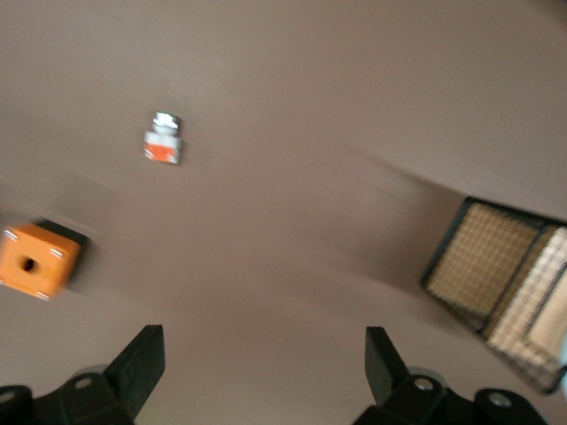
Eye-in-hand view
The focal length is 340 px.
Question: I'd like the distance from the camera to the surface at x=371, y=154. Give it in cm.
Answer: 49.7 centimetres

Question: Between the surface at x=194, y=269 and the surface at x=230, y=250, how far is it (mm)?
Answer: 63 millimetres

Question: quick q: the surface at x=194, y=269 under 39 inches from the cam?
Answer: yes

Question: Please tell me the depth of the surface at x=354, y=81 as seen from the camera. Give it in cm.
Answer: 47.4 centimetres

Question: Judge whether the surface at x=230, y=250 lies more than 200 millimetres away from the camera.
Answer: yes

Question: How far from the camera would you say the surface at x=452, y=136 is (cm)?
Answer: 49.9 centimetres

